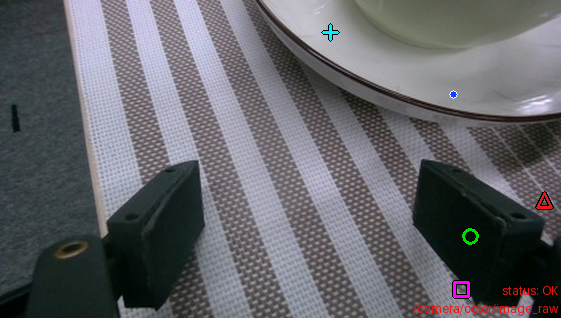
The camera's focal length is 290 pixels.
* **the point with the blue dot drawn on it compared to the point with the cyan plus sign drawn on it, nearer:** The point with the blue dot drawn on it.
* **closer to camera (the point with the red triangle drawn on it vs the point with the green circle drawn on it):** The point with the green circle drawn on it.
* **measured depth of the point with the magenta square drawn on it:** 0.100m.
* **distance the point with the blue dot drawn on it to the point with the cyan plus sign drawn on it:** 0.062m.
